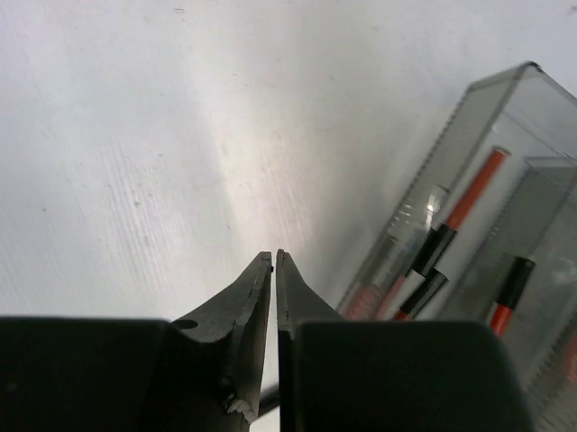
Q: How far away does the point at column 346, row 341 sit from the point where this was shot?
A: 3.2 cm
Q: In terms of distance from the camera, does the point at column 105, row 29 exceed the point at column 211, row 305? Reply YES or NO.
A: YES
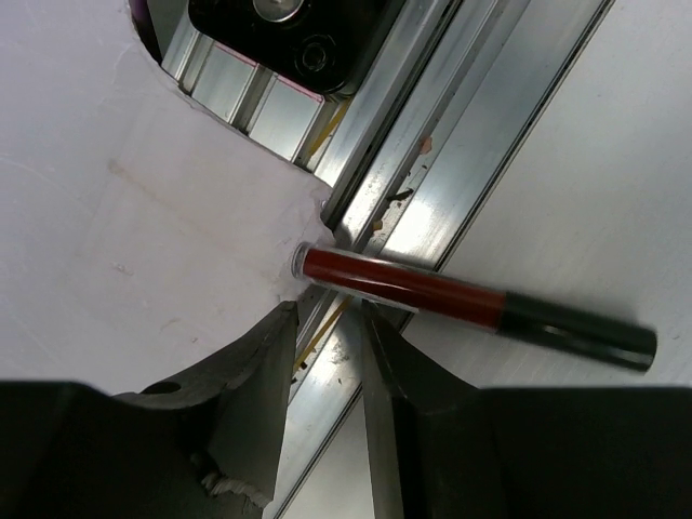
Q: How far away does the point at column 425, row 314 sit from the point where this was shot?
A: 13.7 cm
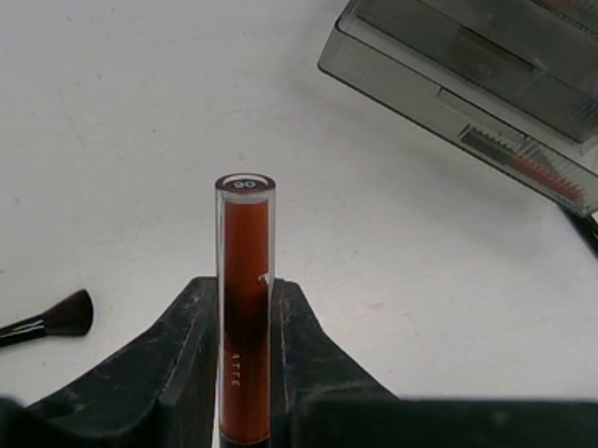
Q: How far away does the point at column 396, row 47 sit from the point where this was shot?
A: 57.7 cm
